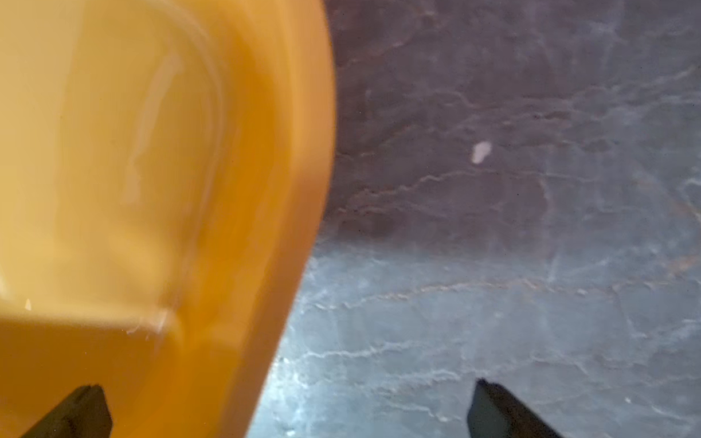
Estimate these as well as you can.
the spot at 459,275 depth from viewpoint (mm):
141
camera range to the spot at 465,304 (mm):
144
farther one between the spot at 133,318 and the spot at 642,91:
spot at 642,91
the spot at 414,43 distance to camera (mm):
118
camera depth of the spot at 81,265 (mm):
103
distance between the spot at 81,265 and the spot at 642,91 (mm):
184
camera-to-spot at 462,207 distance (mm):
135
